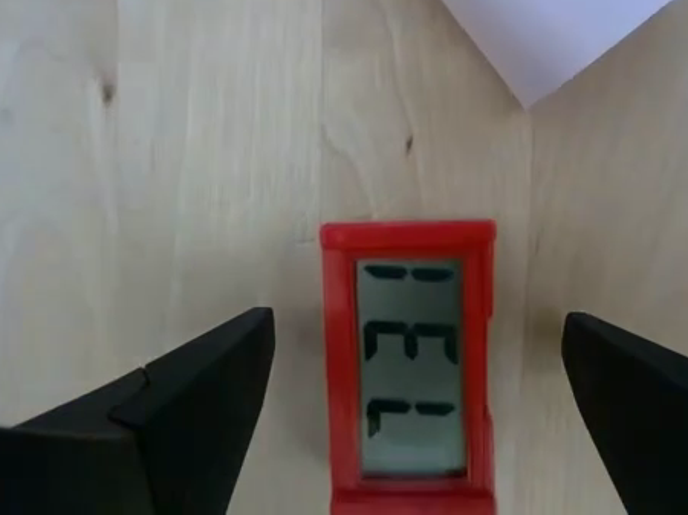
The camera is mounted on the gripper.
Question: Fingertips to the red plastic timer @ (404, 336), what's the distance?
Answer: 7 mm

